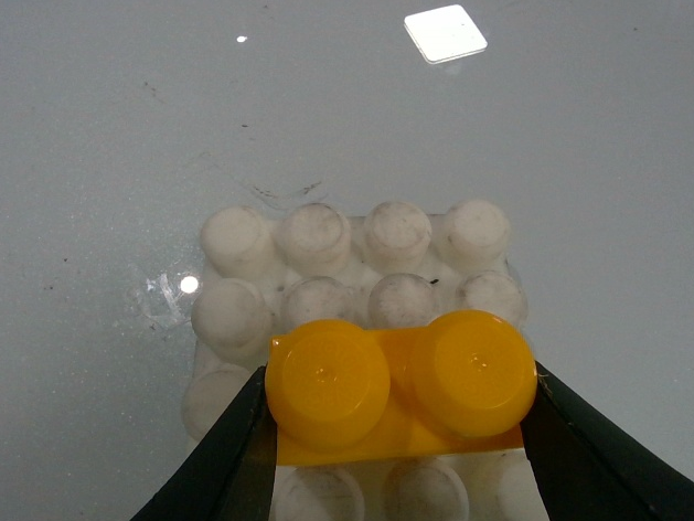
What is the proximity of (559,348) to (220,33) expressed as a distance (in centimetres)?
24.5

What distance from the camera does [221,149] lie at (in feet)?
0.713

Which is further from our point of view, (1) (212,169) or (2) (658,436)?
(1) (212,169)

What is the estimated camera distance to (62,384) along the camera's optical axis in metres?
0.165

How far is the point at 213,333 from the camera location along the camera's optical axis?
0.141 metres

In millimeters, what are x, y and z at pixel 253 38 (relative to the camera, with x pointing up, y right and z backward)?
(129, -54, -256)

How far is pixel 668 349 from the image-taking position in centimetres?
17.5

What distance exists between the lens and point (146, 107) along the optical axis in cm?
23.0

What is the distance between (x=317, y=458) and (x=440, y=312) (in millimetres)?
77

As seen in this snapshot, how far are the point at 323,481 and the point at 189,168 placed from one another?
15.6cm

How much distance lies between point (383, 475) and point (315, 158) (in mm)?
146

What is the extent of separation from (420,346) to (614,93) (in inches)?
8.89

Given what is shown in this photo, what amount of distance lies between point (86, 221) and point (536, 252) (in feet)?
0.662

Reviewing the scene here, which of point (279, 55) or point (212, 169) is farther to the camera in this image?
point (279, 55)

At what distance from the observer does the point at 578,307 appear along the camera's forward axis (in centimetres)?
18.2

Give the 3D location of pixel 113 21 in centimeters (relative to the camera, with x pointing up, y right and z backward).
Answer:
(14.2, -13.9, -26.2)

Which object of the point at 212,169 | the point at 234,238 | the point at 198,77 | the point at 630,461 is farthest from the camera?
the point at 198,77

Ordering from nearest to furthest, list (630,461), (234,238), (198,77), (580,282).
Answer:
1. (630,461)
2. (234,238)
3. (580,282)
4. (198,77)

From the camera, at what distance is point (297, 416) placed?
8.1 cm

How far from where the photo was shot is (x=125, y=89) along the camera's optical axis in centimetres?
23.5

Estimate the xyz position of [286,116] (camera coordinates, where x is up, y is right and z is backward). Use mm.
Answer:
(74, -31, -228)

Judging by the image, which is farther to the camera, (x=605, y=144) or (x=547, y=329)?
(x=605, y=144)

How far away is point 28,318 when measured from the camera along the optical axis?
177 millimetres
